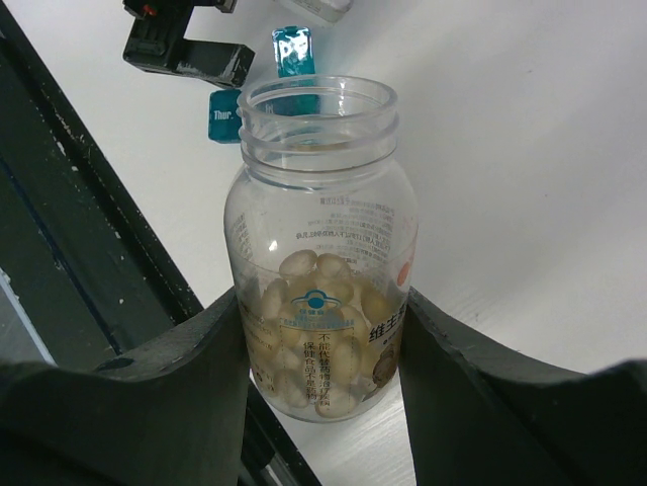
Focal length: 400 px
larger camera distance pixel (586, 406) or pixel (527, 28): pixel (527, 28)
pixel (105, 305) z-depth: 35.2 cm
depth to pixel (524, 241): 28.7 cm
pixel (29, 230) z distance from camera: 36.8 cm
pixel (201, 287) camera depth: 33.8 cm
